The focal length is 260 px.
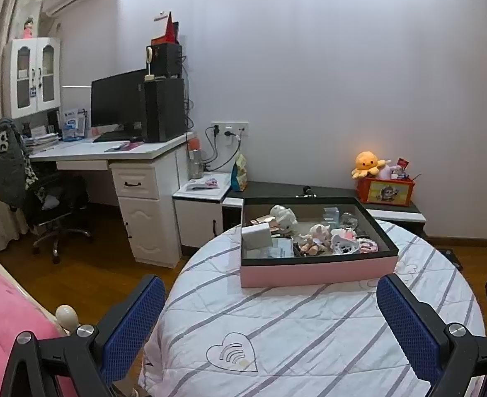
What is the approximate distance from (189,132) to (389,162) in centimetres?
129.4

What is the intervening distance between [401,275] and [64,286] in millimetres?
1746

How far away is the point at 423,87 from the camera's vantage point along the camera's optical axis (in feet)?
3.972

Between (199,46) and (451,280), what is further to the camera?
(199,46)

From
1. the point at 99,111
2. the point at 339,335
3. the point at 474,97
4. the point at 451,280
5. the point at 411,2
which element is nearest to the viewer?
the point at 339,335

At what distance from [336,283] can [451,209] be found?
172.9 cm

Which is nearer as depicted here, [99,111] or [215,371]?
[215,371]

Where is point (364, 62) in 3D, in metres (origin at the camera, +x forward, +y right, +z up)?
(1.259, 0.709, 0.833)

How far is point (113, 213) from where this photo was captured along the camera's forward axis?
215.6 cm

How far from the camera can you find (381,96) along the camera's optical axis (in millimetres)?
1315

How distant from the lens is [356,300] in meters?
0.363

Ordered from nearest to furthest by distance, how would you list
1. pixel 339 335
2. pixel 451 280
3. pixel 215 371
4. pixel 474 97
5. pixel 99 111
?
1. pixel 215 371
2. pixel 339 335
3. pixel 451 280
4. pixel 474 97
5. pixel 99 111

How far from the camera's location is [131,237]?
1.481m

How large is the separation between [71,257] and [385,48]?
253.1 cm

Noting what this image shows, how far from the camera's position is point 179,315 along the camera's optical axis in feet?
1.155

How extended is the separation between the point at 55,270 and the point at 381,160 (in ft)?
7.700

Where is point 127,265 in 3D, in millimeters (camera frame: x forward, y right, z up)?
(1521, -770, -433)

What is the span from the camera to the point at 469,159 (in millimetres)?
1272

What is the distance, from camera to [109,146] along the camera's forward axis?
1.453 m

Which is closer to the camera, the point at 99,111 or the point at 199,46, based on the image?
the point at 199,46

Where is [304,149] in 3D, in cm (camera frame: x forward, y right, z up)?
(156.7, 38.2, 31.1)

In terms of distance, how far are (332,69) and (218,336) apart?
4.938ft

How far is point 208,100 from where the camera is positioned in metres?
1.582
